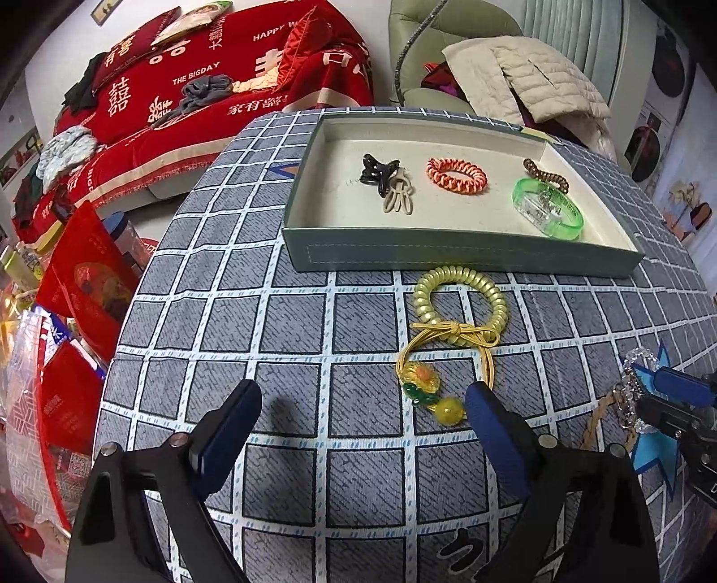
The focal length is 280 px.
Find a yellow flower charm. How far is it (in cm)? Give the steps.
Location: (419, 373)
Edges: (403, 367), (440, 384)
Apparent size = √((440 - 403)² + (384 - 367)²) = 41 px
Real size ≈ 1.9 cm
Distance from the camera = focal length × real size / apparent size = 280 × 1.9 / 41 = 13.0 cm
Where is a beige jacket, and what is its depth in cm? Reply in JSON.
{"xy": [486, 88], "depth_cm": 50.3}
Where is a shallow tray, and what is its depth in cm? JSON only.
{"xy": [325, 207], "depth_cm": 20.1}
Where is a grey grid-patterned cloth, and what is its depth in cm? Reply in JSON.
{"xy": [347, 485], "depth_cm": 10.3}
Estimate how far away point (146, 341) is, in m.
0.141
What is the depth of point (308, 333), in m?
0.145
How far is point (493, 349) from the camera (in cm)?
13.8
